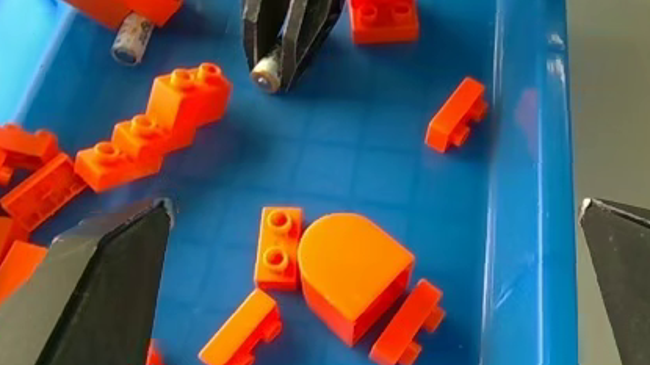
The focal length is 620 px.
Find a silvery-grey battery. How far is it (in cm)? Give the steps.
Pixel: (133, 32)
Edge pixels: (123, 64), (141, 15)
Size in the image = √((141 − 123)² + (64 − 15)²) = 52 px
Actual size ≈ 2.3 cm
Depth = focal length × actual size / size in the image = 620 × 2.3 / 52 = 27.4 cm
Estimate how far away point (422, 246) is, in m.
0.227
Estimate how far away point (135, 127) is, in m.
0.227
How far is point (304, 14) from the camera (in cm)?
24.1
